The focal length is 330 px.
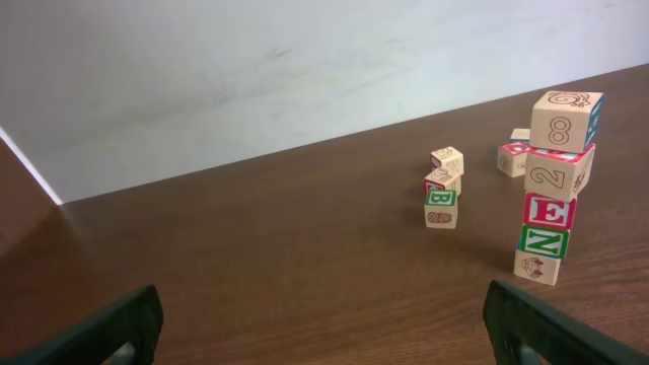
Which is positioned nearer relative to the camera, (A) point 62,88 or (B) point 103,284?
(B) point 103,284

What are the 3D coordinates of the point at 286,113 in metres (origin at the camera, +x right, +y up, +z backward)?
(-0.072, 0.128, -0.599)

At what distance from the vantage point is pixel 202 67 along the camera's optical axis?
55.0 cm

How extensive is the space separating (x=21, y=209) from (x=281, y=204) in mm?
504

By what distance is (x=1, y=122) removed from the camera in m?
0.581

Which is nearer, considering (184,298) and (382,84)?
(184,298)

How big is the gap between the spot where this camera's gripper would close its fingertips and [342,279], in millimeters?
242

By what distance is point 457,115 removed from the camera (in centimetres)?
59.1

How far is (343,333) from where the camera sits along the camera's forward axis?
0.278 m

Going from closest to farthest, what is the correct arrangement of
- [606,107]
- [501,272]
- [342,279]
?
[501,272] < [342,279] < [606,107]

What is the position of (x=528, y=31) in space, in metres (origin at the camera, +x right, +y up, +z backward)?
(0.342, 0.256, -0.550)

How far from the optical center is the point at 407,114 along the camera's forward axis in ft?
2.009

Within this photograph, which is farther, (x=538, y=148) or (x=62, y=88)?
(x=62, y=88)

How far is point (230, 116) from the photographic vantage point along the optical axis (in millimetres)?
595

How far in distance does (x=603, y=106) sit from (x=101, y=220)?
83.6 cm

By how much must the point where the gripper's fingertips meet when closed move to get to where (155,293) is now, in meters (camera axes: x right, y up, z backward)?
(-0.048, 0.002, 0.001)

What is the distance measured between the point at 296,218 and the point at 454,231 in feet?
0.646

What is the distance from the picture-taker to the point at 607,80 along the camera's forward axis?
0.569 meters

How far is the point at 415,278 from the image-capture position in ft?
1.015

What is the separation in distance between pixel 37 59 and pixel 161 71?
0.645 ft

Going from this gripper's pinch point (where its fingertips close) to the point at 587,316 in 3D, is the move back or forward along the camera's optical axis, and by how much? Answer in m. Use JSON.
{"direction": "forward", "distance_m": 0.147}

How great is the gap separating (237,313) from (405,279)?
0.166 metres

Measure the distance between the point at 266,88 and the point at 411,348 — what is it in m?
0.467

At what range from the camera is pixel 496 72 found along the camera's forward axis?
0.582m

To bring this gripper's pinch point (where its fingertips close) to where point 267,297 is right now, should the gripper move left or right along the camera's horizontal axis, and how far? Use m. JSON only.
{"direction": "left", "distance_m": 0.058}

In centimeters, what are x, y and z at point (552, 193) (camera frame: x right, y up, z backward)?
(15.3, -0.7, -22.1)

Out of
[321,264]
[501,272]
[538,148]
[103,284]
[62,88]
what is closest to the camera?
[538,148]
